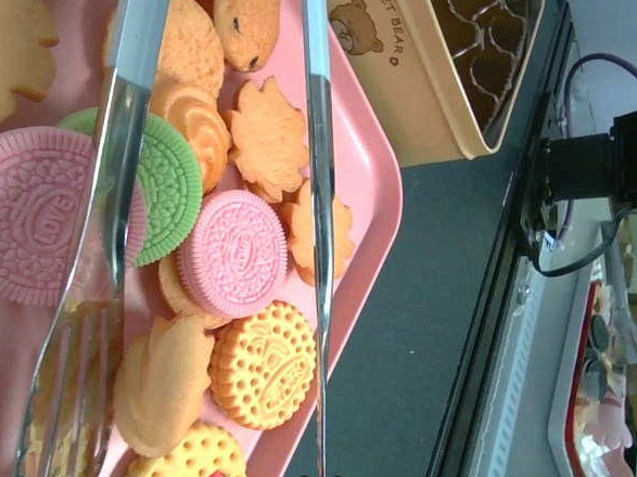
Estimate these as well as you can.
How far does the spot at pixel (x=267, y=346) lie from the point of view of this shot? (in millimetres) around 174 mm
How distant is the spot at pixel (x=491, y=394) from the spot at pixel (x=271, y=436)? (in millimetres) around 245 mm
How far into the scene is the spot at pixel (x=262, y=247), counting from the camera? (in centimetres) around 17.0 cm
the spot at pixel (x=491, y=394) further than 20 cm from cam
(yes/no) yes
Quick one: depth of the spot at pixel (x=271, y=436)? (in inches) around 7.2 in
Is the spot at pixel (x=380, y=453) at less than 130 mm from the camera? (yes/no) no
